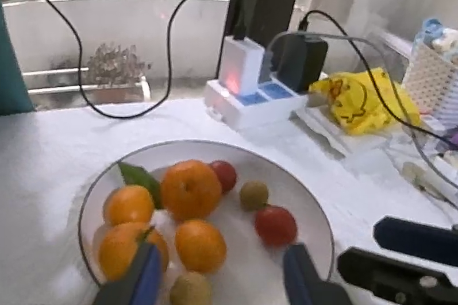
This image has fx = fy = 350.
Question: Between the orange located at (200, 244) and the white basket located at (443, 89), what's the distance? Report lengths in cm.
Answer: 40.4

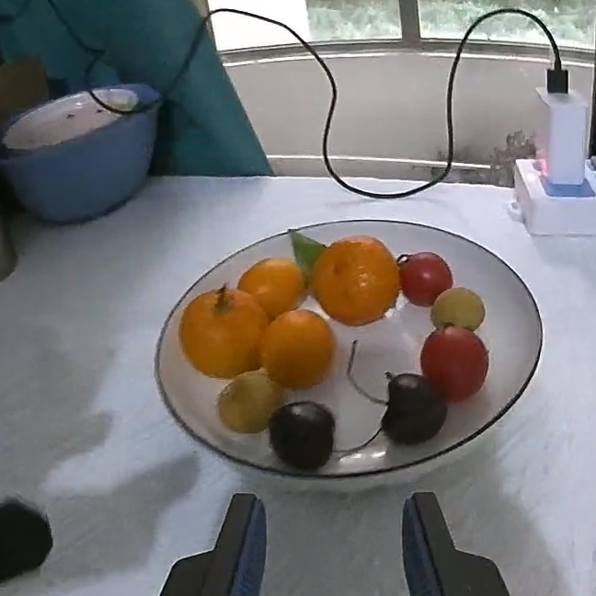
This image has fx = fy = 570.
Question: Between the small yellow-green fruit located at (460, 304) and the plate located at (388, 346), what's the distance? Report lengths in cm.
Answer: 4.1

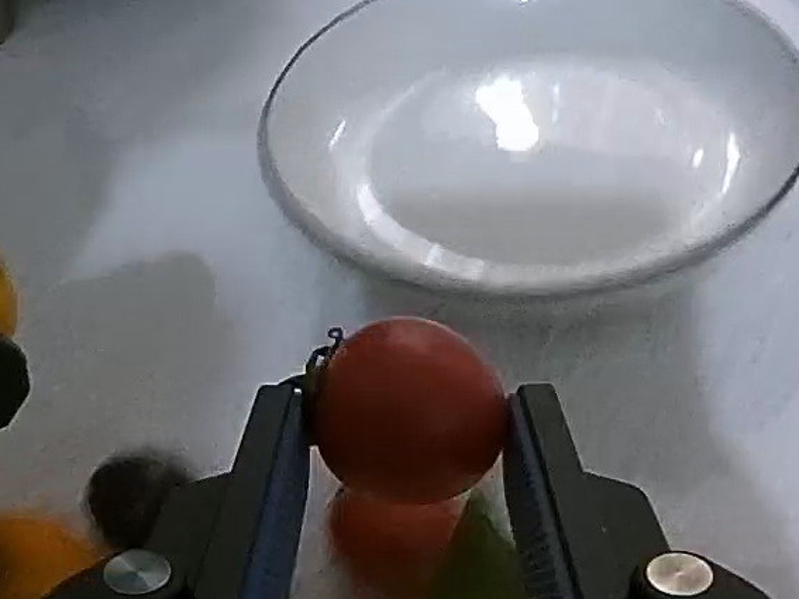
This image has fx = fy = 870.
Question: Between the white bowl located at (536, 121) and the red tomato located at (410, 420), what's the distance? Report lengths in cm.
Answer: 20.2

